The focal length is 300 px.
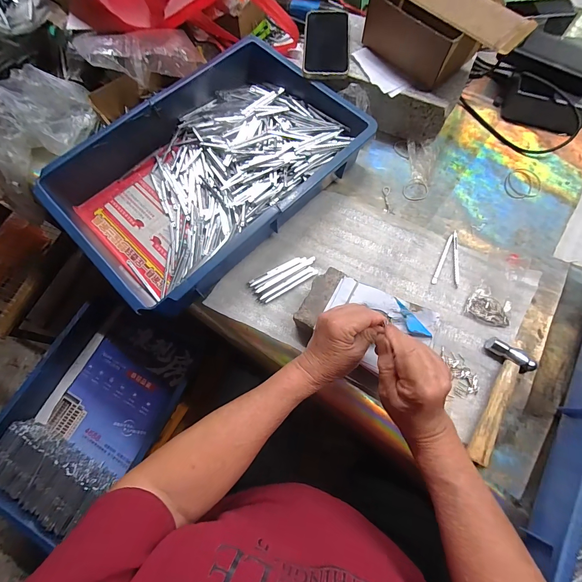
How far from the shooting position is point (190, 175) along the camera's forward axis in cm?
49.9

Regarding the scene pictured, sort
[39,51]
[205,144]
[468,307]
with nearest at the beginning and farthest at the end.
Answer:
[468,307] → [205,144] → [39,51]

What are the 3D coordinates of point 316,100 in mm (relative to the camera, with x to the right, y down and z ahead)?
(40, -307, 489)

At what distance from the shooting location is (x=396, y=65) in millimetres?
466

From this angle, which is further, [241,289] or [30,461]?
[30,461]

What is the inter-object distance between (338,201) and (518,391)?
0.366m

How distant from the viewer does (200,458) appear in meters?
0.281

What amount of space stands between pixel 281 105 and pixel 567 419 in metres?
0.602

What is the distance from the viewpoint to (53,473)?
54.4cm

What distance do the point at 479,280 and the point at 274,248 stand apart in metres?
0.306

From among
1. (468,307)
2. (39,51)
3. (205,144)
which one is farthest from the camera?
(39,51)

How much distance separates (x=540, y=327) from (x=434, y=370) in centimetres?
26.5

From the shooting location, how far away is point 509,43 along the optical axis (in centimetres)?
38.7

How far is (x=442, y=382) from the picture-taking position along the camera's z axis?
0.877 feet

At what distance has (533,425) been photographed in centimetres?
38.3

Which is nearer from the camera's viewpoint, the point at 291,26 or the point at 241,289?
the point at 241,289

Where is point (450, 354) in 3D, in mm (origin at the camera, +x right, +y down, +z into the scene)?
(217, 86, 414)

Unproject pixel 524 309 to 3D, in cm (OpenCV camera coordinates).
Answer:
(32.8, 2.6, 42.7)

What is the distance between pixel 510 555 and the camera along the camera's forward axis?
0.245 metres

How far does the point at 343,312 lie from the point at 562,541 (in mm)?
292

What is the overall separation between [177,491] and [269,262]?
0.974 feet

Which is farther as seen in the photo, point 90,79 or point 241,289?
point 90,79

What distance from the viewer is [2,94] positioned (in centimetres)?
47.6
